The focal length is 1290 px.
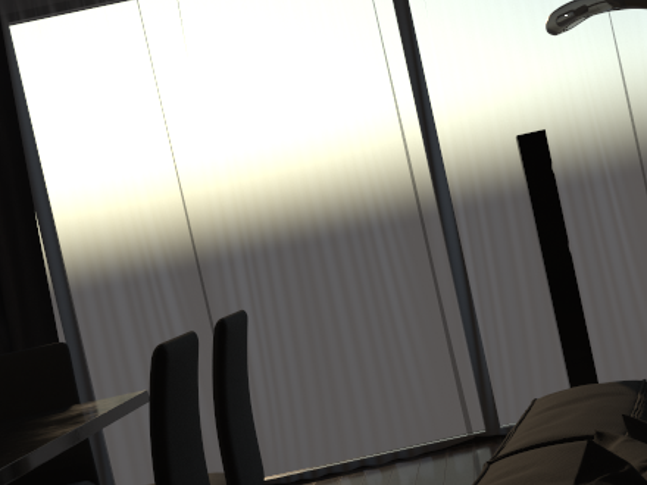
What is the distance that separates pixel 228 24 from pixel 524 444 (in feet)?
13.8

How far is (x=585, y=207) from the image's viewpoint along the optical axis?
6.19m

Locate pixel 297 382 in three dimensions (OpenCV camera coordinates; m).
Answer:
(-0.12, 0.68, 6.22)

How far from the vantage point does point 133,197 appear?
6237 millimetres

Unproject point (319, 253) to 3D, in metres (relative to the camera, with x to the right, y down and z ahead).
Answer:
(-0.01, 0.05, 6.27)

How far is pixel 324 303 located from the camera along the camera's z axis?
6.25m

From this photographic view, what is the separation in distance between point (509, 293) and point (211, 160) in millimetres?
1561

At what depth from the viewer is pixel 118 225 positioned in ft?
20.6

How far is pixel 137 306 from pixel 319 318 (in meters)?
0.88

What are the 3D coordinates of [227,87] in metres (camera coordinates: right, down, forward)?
(-0.45, -0.74, 6.26)

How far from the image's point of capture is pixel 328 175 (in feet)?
20.5

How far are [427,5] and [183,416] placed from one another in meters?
3.64

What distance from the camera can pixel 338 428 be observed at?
20.4ft

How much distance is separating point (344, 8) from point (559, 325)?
130 inches

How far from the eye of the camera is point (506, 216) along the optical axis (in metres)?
6.17

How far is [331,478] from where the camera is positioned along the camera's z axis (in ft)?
20.3

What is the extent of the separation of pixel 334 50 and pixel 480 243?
1.15m

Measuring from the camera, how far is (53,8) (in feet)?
20.6
